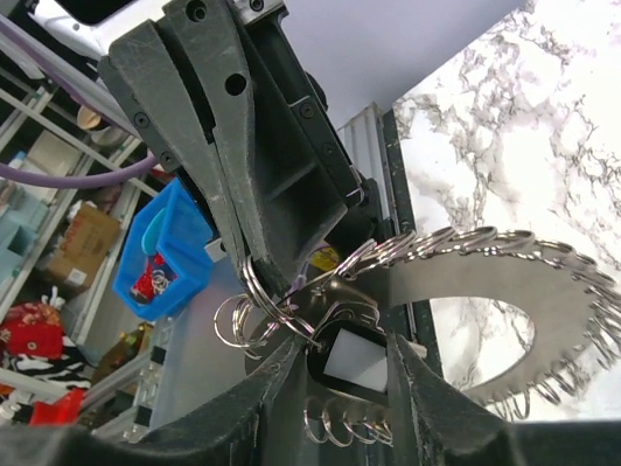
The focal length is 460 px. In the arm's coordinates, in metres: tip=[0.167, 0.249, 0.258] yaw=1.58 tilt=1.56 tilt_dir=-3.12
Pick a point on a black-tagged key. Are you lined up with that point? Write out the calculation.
Black-tagged key: at (357, 360)
Where the gripper would land if lowered vertically: (368, 357)
Offset right in the image ≈ -0.005 m
Offset up in the image ≈ 0.001 m
Image right, in the arm's axes = (cos(yaw), sin(yaw)) = (cos(1.58), sin(1.58)) = (-0.009, 1.000)
Image up, in the arm's axes = (-sin(yaw), cos(yaw)) = (-1.000, -0.009)
Move = offset right × image right + offset up × image up = -0.005 × (-0.009, 1.000) + 0.001 × (-1.000, -0.009) = (-0.001, -0.005) m
New position = tip + move = (0.167, 0.249) + (-0.001, -0.005) = (0.166, 0.244) m
Length of the move = √((-0.001)² + (-0.005)²) = 0.005 m
Lined up (within 0.02 m)? 0.005 < 0.02, so yes
